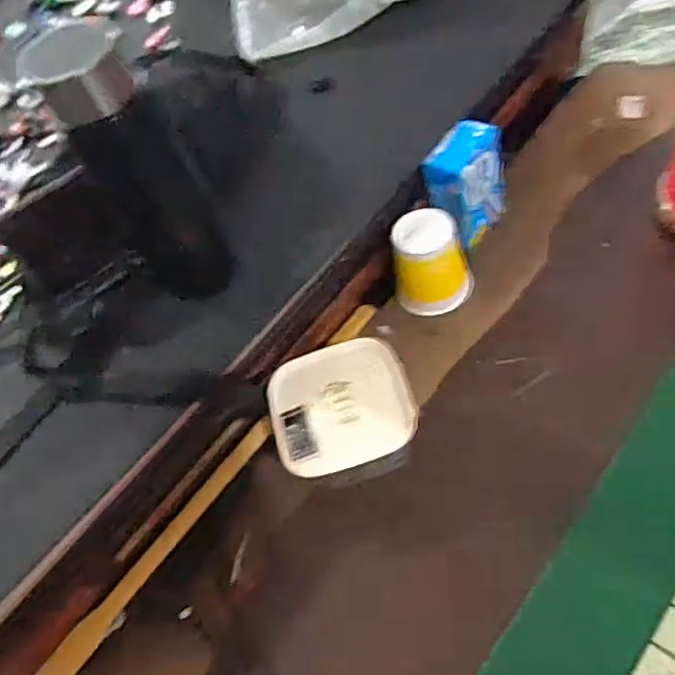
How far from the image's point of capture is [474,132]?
1.899 ft

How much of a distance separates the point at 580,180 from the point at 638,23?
2.459 feet

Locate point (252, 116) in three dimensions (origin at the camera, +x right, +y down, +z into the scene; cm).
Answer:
(-8.1, -21.0, 58.7)

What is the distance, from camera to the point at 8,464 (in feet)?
1.556

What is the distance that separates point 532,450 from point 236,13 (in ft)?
1.863

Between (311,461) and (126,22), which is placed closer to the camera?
(311,461)

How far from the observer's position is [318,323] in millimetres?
549

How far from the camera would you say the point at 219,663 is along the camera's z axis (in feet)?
1.550

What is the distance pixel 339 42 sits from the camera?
66.7 centimetres

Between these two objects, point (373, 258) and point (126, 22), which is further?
point (126, 22)

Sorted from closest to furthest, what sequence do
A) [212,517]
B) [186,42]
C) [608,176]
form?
[212,517]
[608,176]
[186,42]

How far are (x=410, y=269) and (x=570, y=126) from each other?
0.936 feet

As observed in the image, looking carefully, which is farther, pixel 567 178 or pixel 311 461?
pixel 567 178

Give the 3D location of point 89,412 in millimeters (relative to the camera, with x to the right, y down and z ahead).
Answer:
(-202, 61, 493)

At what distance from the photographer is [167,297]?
0.515 m

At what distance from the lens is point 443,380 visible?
55.8 centimetres

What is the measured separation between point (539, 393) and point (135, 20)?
659mm

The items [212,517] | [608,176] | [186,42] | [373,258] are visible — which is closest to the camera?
[212,517]

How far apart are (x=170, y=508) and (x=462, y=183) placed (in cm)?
38.4

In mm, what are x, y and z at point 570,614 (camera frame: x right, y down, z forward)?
(171, 203, 432)

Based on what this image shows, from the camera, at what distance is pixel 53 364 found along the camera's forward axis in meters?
0.499

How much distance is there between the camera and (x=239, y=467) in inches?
21.12

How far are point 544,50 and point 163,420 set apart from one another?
0.554 meters
